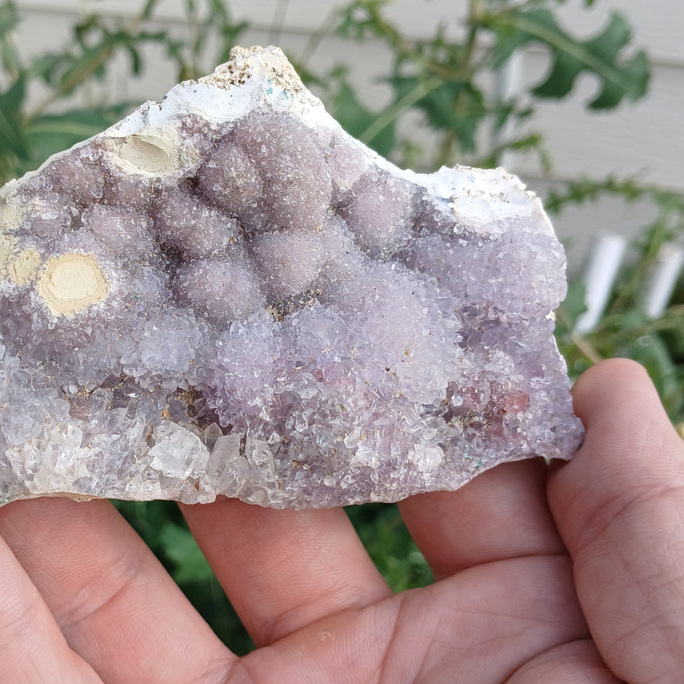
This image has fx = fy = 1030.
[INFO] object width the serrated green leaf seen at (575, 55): 2.3 in
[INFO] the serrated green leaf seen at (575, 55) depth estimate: 23.1 in
